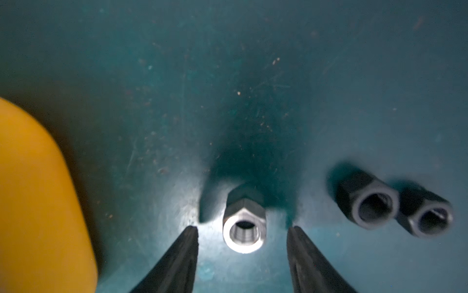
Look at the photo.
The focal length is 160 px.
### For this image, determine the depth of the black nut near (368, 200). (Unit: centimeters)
I'd estimate 9.2 centimeters.

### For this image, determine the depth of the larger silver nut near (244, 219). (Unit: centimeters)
I'd estimate 8.7 centimeters.

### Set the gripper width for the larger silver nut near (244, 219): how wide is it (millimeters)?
It's about 23 millimeters across.

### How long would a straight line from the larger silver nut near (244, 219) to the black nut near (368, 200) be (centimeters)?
I get 7.0 centimeters.

